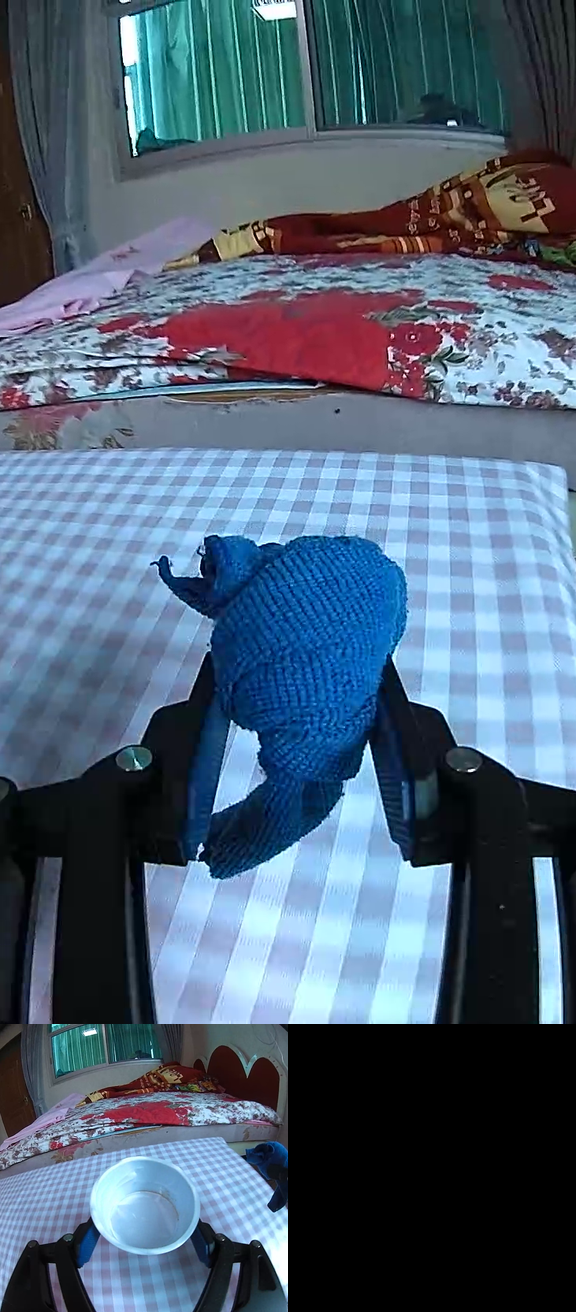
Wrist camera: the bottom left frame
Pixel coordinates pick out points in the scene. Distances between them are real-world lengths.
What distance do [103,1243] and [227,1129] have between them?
24.08 inches

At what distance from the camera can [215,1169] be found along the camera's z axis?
29.9 cm

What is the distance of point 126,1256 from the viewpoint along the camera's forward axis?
0.553ft

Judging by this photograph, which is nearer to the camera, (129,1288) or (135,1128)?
(129,1288)

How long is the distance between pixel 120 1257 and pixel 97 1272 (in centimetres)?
4.4

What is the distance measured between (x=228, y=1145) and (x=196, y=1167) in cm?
39.8

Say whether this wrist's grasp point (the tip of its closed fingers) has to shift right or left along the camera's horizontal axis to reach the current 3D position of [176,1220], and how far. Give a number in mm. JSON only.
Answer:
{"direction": "right", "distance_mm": 31}

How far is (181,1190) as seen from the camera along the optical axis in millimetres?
113

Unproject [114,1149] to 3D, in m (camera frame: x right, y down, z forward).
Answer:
(-0.106, -0.067, 0.476)

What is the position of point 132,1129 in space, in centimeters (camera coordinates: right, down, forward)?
(-3.8, -13.5, 46.1)

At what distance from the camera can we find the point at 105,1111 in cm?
54.3

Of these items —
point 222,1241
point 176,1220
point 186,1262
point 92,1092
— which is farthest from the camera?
point 92,1092

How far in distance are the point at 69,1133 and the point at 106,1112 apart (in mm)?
171

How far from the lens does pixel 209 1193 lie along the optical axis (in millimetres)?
244

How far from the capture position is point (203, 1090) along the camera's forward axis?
1.03 meters

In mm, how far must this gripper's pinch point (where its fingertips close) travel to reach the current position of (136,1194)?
17

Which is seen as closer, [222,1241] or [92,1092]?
[222,1241]

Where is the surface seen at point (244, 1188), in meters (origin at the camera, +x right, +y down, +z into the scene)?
(0.219, 0.042, 0.237)

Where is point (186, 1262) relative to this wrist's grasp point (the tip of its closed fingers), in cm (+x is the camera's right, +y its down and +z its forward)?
(6.1, 9.0, 2.1)

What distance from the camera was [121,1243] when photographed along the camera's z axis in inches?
2.80

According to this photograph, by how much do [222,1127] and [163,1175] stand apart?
0.52m

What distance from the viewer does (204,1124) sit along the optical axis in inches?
18.51

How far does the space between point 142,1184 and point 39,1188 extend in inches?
13.96

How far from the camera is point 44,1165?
1.495 ft

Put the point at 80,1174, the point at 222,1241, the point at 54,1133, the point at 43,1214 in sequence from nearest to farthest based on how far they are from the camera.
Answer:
the point at 222,1241 → the point at 43,1214 → the point at 80,1174 → the point at 54,1133

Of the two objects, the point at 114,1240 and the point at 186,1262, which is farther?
the point at 186,1262

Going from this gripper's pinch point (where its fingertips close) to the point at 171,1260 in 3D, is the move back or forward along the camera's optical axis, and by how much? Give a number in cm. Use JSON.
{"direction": "forward", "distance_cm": 2.8}
